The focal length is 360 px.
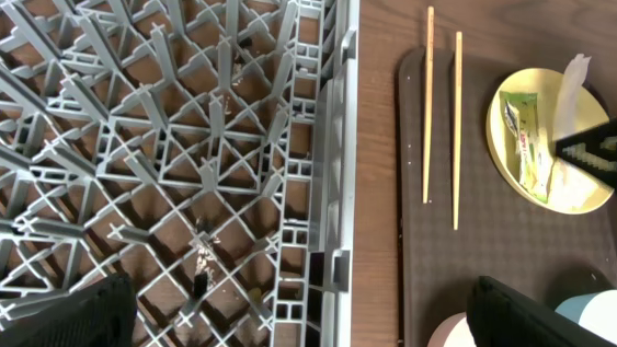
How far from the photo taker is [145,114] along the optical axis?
0.336 metres

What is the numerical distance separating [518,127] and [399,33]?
0.600 feet

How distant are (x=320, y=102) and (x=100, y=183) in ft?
0.717

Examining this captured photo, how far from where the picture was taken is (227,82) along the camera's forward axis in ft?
1.120

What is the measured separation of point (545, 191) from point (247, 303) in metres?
0.362

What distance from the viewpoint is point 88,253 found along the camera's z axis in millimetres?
295

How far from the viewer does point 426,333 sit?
358 millimetres

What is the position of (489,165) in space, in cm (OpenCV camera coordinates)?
(21.3, -0.9, 42.2)

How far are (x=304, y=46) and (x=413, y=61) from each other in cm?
13.9

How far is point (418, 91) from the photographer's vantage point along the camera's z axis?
423 millimetres

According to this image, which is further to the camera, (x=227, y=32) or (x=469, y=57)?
(x=469, y=57)

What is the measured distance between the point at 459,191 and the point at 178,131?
12.20 inches

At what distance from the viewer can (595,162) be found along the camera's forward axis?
0.317m

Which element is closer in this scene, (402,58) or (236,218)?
(236,218)

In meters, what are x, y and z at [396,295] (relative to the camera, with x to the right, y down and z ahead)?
(0.088, 0.123, 0.362)

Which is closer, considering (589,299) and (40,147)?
(40,147)

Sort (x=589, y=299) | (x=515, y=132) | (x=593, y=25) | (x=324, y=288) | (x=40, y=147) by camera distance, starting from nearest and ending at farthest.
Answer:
(x=324, y=288) → (x=40, y=147) → (x=589, y=299) → (x=515, y=132) → (x=593, y=25)

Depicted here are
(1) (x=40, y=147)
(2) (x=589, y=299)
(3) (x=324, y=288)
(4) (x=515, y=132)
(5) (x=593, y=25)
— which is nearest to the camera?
(3) (x=324, y=288)

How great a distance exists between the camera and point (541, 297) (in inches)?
15.59

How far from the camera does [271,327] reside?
31.6 centimetres

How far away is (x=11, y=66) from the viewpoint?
1.058 ft

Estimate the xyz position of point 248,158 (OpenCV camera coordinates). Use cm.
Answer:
(-5.8, -1.5, 34.2)

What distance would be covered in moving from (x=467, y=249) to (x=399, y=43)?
10.07 inches
